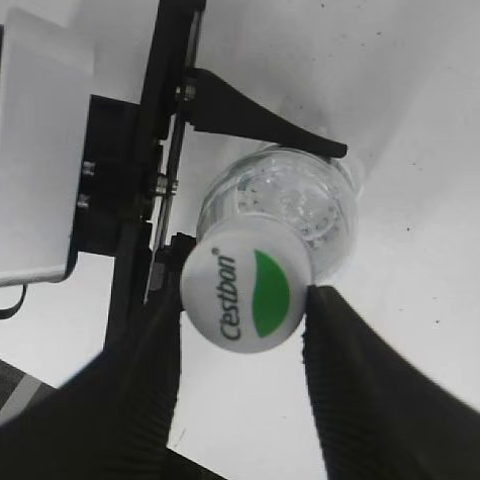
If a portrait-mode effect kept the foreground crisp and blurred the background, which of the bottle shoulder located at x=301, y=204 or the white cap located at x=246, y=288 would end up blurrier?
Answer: the bottle shoulder
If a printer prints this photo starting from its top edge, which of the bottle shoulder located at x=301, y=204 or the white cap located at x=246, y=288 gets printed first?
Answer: the bottle shoulder
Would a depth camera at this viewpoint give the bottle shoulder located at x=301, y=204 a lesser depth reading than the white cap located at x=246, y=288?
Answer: no
